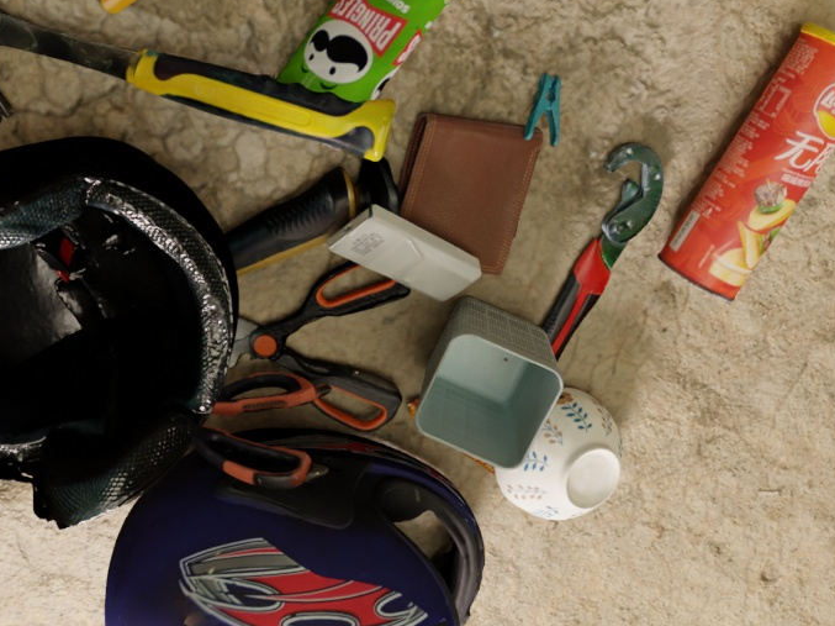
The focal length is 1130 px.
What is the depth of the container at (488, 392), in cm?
88.9
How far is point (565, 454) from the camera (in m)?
0.914
